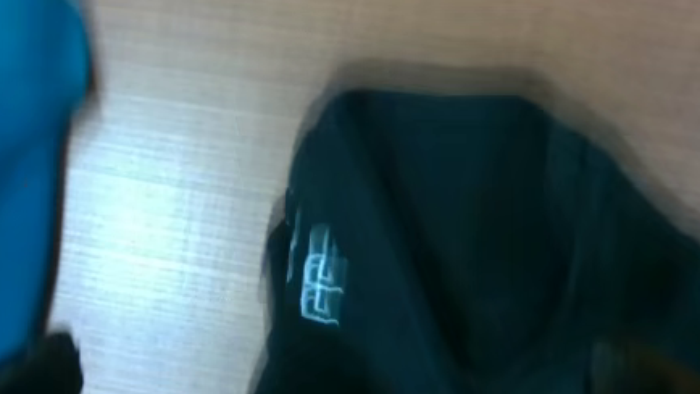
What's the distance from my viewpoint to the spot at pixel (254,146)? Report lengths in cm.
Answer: 19.8
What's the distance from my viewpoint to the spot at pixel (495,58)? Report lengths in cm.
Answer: 20.1
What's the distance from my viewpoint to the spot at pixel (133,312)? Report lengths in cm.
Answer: 18.8
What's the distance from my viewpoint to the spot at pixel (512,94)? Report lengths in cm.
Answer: 19.8
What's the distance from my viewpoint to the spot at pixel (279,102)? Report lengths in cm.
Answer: 20.1
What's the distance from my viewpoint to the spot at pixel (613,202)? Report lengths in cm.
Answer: 19.0
